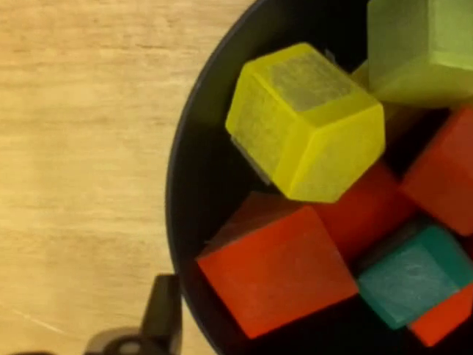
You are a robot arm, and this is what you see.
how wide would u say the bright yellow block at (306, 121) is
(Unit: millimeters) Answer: 52 mm.
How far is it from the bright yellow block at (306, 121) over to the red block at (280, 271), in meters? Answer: 0.055 m.
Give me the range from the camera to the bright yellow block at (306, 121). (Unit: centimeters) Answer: 15.6 cm.
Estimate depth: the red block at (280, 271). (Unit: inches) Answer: 7.4 in.
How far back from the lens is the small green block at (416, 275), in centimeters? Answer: 18.7 cm.
